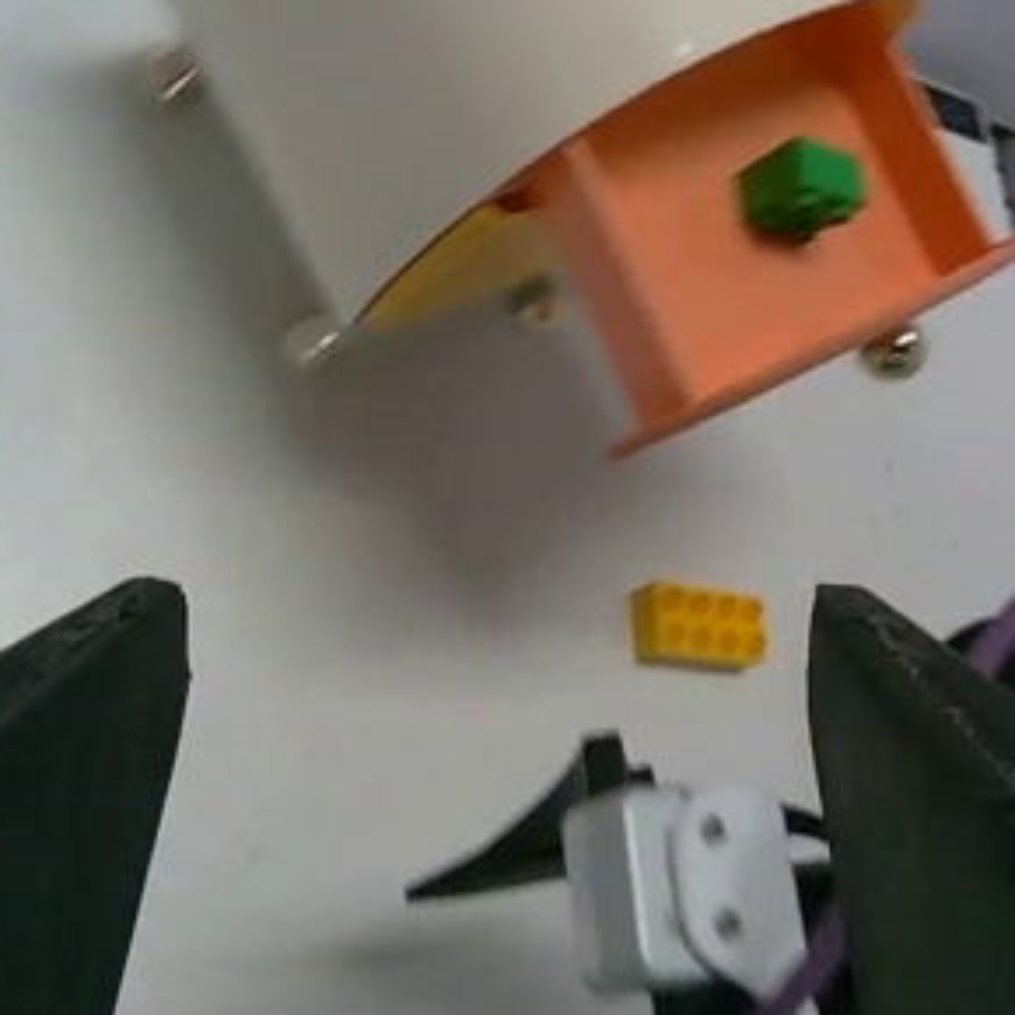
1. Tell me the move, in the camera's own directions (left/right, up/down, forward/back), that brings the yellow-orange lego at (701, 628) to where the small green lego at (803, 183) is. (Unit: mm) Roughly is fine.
15 to the right, 169 up and 164 back
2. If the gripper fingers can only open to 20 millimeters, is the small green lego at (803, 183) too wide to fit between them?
yes
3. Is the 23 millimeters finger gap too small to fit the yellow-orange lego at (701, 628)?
yes
